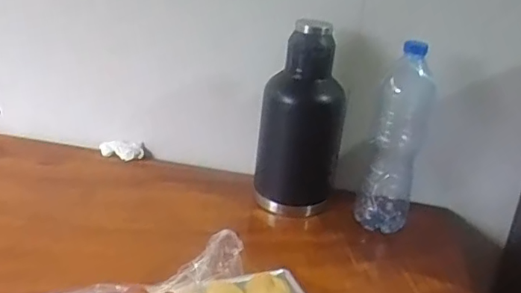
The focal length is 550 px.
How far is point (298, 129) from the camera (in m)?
0.783
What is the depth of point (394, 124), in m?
0.783
